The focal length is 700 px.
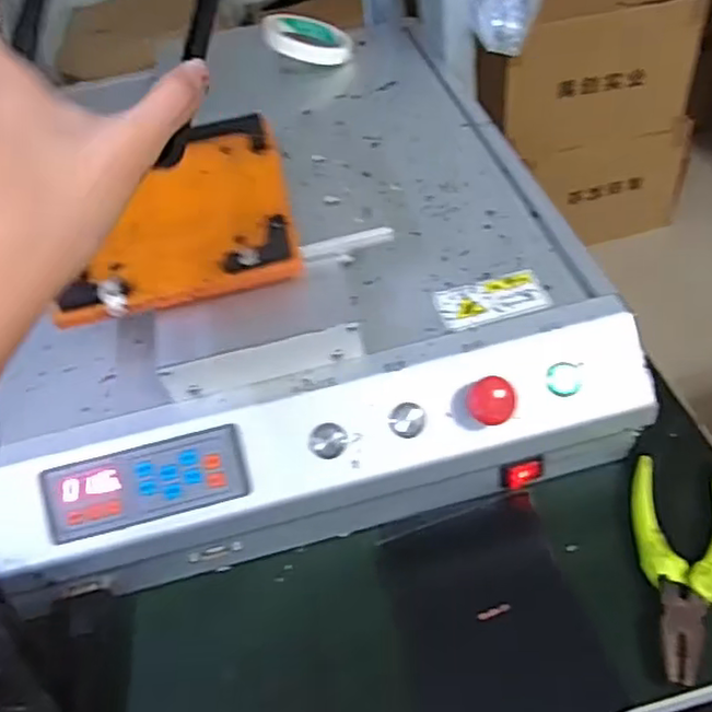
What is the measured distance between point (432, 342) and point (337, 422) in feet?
0.26

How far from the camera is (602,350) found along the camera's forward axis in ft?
1.39

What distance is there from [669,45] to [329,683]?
1.59 m

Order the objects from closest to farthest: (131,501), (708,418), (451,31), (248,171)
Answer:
1. (131,501)
2. (248,171)
3. (451,31)
4. (708,418)

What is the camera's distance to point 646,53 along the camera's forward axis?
1543mm

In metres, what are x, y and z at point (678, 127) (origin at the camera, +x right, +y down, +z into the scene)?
(0.782, -0.555, 1.646)

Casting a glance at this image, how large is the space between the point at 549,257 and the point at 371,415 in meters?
0.17

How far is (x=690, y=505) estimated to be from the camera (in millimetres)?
452

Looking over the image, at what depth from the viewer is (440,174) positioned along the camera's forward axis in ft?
1.86

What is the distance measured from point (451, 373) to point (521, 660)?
171 millimetres

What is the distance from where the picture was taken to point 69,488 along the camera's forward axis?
0.41 metres

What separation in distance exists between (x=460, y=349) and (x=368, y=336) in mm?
59

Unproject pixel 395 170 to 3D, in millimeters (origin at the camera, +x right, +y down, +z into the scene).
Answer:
(33, -154, 574)

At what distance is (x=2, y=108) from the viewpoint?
261 millimetres

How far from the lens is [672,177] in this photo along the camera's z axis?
172.6cm

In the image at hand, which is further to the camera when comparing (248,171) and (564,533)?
(248,171)

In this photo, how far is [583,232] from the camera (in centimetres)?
180.7

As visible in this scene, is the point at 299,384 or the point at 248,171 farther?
the point at 248,171

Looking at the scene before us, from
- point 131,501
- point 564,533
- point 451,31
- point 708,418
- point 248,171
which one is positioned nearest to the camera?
point 131,501

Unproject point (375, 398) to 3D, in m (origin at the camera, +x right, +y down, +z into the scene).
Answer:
(0.012, 0.026, 0.423)

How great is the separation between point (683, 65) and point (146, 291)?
1.54 m

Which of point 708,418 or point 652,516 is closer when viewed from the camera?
point 652,516

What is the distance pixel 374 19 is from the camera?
2.733 ft
